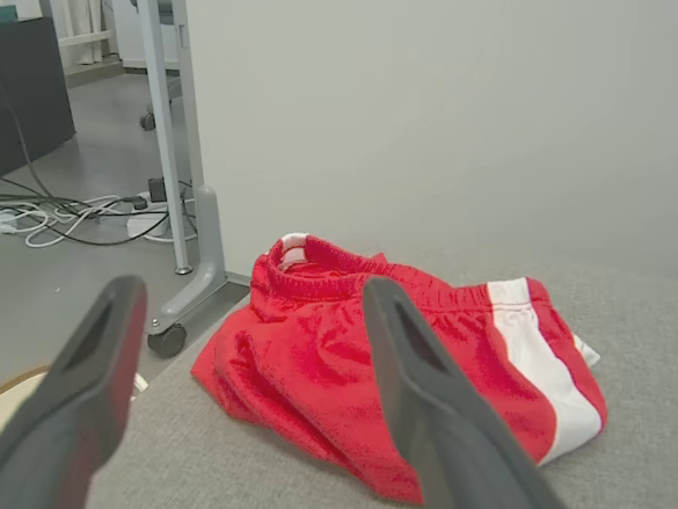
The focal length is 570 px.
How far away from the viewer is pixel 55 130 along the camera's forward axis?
196.3 cm

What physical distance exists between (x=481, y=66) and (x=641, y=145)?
0.201 meters

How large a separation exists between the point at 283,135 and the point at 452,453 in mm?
832

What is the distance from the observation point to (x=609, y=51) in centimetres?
65.5

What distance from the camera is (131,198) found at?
1450 mm

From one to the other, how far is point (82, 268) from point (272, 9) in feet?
2.435

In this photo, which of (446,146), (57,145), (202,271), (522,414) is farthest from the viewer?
(57,145)

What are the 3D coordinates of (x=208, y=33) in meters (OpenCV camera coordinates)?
(-0.200, -0.341, 0.852)

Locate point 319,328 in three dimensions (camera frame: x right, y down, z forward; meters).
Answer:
(-0.011, 0.040, 0.309)

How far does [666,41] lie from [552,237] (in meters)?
0.254

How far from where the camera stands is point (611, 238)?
738mm

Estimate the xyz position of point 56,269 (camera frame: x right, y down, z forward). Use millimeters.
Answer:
(-633, 33, 1211)

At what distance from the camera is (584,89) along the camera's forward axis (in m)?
0.680

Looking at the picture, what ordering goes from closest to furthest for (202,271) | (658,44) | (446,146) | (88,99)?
(658,44) → (446,146) → (202,271) → (88,99)

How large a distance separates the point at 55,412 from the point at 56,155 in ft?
6.936

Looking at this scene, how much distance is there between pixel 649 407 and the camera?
1.016 feet

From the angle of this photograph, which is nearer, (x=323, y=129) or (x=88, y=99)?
(x=323, y=129)

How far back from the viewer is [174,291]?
1112 mm

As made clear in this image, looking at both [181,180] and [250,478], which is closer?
[250,478]

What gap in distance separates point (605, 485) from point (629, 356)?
0.357 feet

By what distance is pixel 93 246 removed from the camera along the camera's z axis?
4.273 ft

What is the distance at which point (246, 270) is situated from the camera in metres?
1.025
